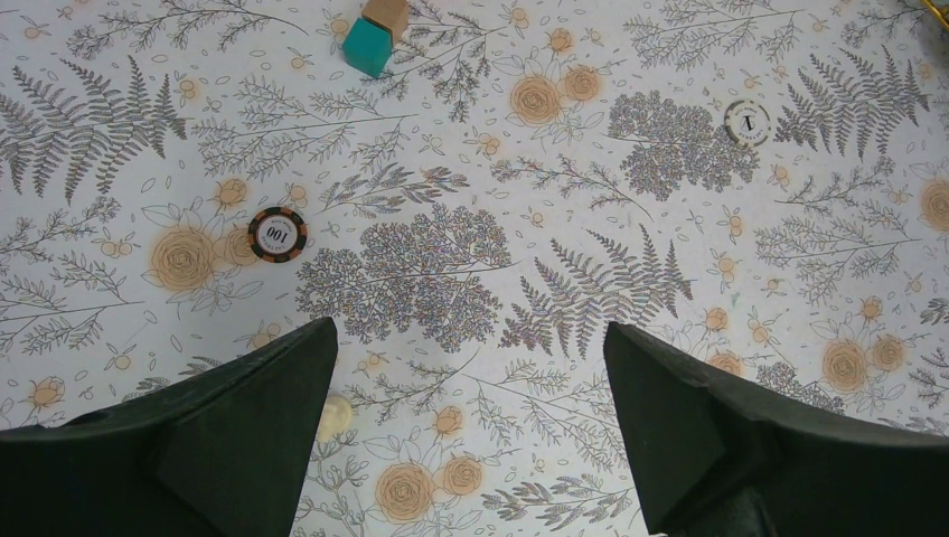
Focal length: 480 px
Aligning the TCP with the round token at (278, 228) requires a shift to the left.
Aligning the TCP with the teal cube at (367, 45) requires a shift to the left.
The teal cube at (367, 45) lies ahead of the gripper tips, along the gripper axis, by 254 mm.
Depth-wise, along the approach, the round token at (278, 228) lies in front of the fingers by 157 mm.
